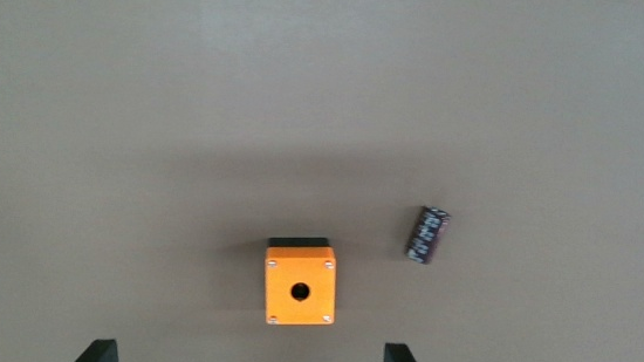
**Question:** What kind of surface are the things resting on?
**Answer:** They are on a plain, smooth grey surface.

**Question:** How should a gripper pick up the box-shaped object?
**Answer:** Grip it by two opposite sides.

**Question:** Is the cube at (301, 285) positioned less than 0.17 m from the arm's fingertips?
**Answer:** no

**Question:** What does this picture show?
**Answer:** An orange box with a black base and a round hole in its face lies on a plain grey surface near a small dark cylinder with pale markings, with two dark gripper tips at the bottom edge.

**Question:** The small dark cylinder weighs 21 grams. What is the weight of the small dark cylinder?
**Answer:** It weighs 21 grams.

